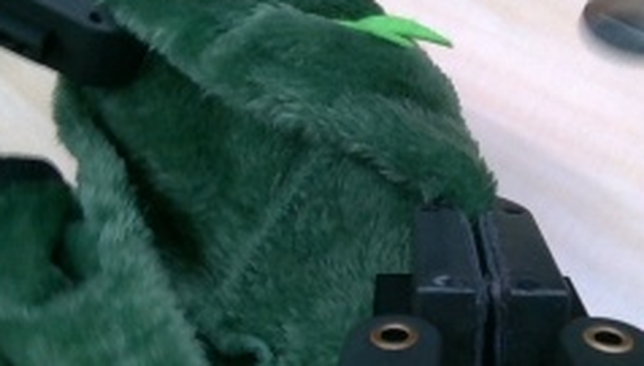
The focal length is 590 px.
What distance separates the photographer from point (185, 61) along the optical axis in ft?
0.409

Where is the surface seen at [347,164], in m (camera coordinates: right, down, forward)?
(0.005, -0.003, 0.108)

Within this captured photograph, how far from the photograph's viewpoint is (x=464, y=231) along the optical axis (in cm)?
8.8

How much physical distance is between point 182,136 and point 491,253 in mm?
91

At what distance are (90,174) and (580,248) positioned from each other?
0.517 ft

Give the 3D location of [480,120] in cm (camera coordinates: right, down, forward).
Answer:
(6.6, -2.6, 24.0)

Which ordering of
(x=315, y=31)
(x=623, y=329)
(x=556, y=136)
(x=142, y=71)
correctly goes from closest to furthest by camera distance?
1. (x=623, y=329)
2. (x=315, y=31)
3. (x=142, y=71)
4. (x=556, y=136)

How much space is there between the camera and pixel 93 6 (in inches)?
5.59

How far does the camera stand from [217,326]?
0.444 feet

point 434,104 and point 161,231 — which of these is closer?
point 434,104

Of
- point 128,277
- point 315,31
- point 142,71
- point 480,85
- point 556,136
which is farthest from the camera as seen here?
point 480,85

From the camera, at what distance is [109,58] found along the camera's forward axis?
146 mm

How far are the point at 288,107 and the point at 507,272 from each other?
1.71 inches

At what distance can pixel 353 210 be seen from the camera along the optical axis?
11.2cm

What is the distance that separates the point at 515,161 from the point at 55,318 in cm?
16.5

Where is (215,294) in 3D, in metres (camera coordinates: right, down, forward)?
(-0.024, 0.026, 0.139)

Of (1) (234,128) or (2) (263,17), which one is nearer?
(2) (263,17)

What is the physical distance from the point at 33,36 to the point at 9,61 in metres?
0.200

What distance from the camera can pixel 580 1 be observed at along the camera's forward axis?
264mm

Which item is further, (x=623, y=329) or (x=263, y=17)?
(x=263, y=17)

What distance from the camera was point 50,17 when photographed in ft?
0.460

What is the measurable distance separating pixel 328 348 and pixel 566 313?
0.059 m

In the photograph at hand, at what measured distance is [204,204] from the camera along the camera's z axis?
14.2 cm
